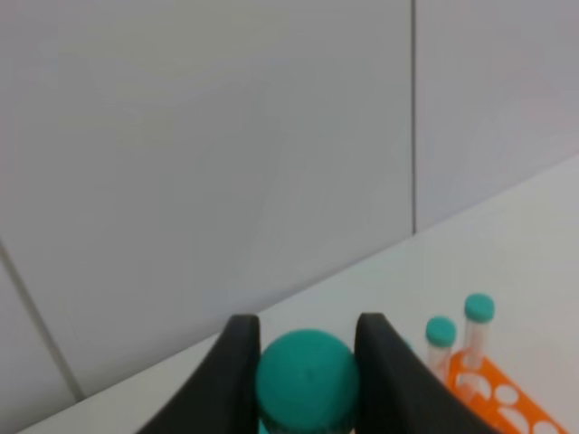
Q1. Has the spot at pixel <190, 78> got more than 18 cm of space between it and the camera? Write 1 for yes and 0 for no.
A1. 1

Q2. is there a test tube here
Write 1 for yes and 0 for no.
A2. 1

